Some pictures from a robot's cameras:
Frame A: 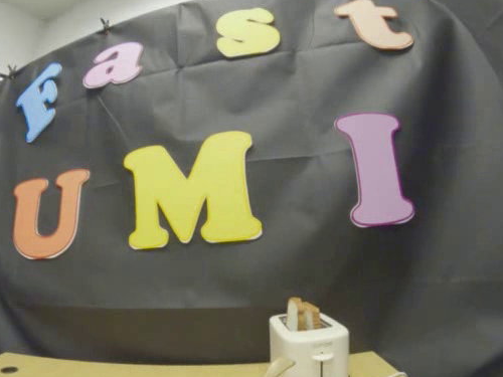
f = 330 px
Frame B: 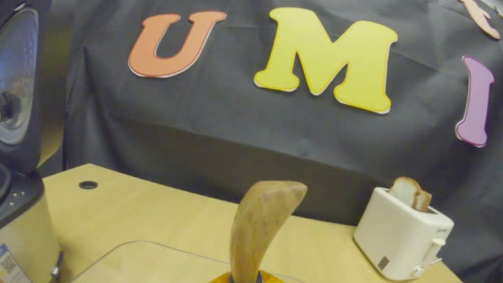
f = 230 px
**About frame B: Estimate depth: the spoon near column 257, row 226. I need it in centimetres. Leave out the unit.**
10.4

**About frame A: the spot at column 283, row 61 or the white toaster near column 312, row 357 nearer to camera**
white toaster near column 312, row 357

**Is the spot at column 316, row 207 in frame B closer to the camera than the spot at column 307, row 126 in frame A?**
Yes

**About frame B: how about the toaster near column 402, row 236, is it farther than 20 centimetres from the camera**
Yes

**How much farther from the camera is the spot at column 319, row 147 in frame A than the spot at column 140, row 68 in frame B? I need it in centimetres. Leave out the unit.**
12.6

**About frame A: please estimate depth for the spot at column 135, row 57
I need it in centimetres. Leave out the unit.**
107.0

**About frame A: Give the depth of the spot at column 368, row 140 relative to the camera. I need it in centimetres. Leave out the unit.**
78.4

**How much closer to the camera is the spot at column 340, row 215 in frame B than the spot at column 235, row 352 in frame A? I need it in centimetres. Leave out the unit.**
16.4

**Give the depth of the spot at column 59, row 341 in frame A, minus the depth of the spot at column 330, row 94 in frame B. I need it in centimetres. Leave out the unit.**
23.8

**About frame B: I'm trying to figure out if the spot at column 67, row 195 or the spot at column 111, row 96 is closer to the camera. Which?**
spot at column 67, row 195

